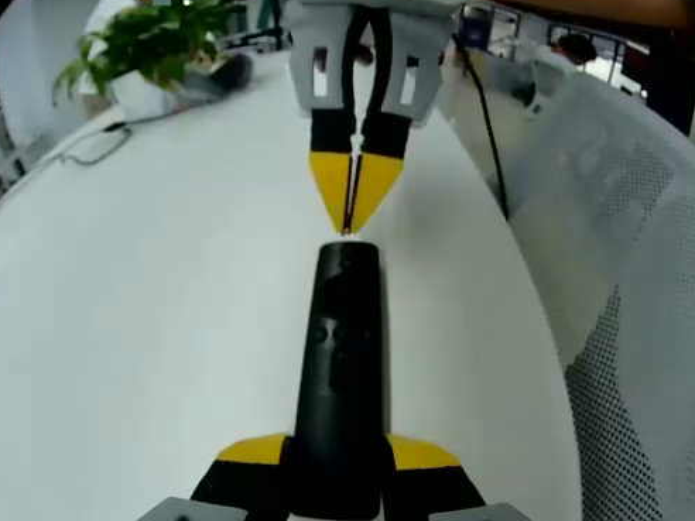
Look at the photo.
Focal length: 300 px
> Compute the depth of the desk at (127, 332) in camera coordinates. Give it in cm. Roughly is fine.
Somewhere near 15 cm.
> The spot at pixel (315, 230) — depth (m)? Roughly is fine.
0.21 m, roughly.
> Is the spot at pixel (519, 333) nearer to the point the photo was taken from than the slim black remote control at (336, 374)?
No
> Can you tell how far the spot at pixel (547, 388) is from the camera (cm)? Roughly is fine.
13 cm, roughly.
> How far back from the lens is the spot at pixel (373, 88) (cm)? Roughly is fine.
About 14 cm from the camera.
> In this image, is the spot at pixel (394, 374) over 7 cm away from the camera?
Yes
